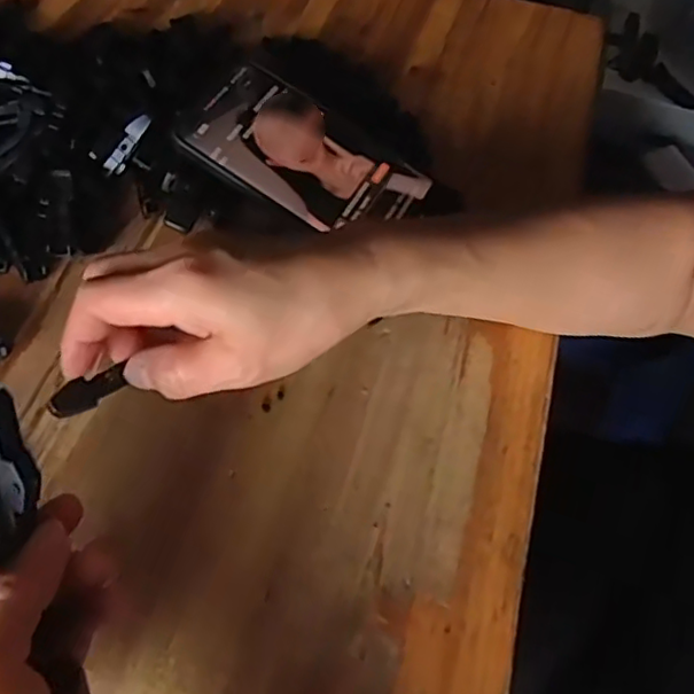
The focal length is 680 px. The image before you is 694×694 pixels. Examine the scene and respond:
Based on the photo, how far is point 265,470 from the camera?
33.5 cm

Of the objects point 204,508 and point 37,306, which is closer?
point 204,508

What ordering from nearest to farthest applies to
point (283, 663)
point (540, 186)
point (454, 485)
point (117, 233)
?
point (283, 663) < point (454, 485) < point (117, 233) < point (540, 186)

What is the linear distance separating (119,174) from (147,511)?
0.646ft

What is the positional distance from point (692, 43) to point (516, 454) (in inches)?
28.89

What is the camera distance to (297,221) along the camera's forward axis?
1.228 feet

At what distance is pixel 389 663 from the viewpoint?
0.301m

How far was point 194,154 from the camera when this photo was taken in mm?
370

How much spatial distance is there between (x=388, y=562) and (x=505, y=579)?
4.9cm

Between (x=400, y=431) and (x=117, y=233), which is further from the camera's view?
(x=117, y=233)

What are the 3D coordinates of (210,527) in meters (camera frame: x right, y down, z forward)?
(-0.062, 0.077, 0.319)

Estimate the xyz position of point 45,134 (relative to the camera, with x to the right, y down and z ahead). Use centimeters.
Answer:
(-18.1, -12.7, 38.0)

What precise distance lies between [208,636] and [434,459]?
12.4cm

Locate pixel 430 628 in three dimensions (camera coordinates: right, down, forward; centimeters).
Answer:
(3.2, 11.0, 30.8)

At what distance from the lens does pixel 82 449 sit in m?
0.330

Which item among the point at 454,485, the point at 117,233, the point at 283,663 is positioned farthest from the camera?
the point at 117,233

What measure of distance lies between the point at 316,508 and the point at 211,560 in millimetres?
50

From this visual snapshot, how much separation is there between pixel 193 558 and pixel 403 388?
0.126 metres

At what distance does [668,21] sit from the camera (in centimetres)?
84.7

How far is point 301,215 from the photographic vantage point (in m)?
0.372

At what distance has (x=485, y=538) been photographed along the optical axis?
32.7 cm

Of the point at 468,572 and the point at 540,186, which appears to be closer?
the point at 468,572

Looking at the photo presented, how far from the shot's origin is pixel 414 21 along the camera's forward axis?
50.9 centimetres
